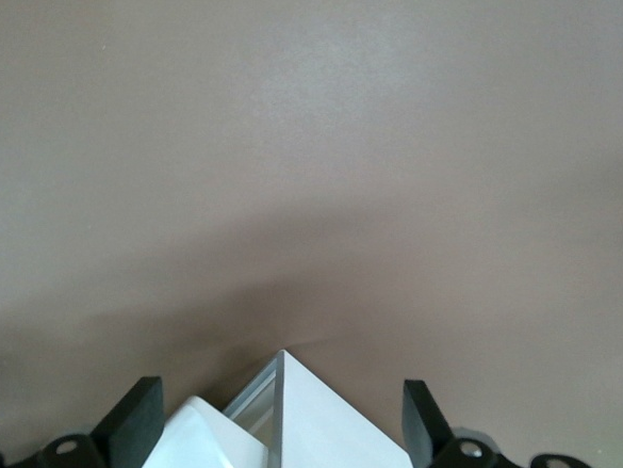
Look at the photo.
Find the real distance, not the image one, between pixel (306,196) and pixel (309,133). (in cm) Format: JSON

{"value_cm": 6.0}

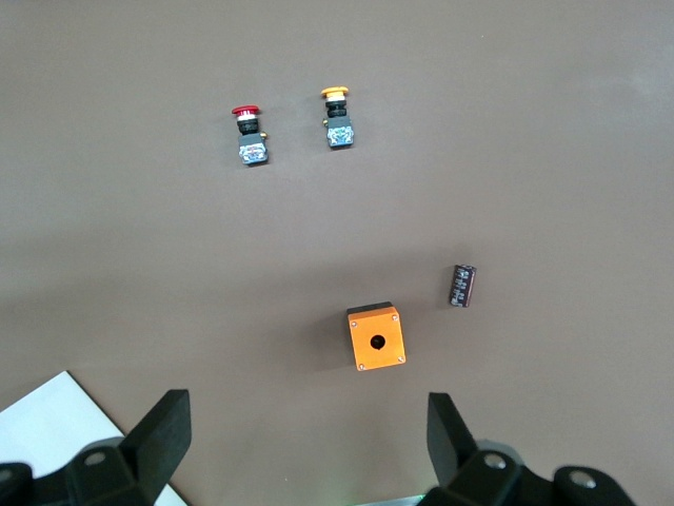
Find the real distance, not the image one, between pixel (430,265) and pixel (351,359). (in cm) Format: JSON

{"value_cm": 19.8}

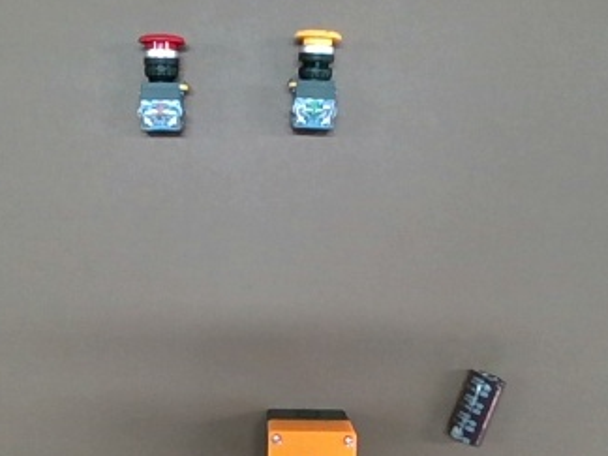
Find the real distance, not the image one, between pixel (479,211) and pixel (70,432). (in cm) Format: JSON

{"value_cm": 41.5}

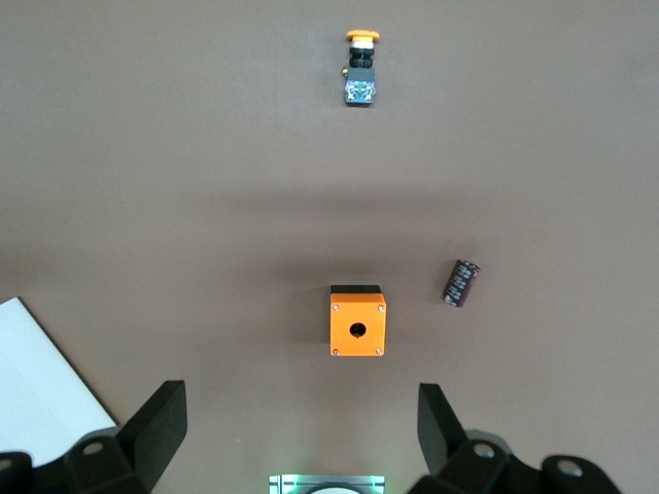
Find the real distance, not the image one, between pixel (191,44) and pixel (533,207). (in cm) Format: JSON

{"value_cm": 49.2}

